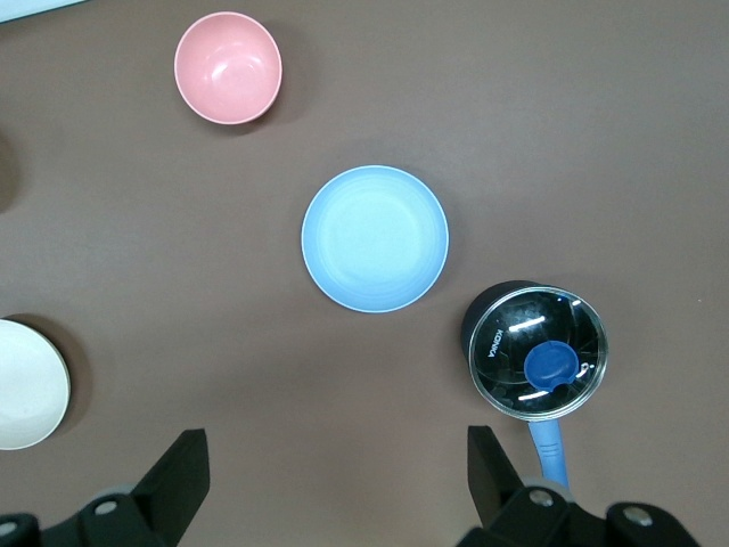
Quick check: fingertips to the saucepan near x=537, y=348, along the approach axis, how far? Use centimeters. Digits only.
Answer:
34.6
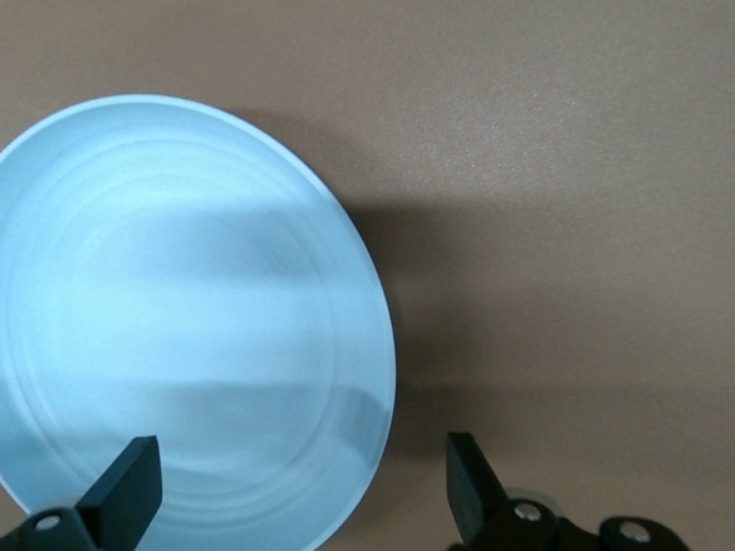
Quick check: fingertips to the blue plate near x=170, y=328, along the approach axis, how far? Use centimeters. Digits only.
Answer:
5.2
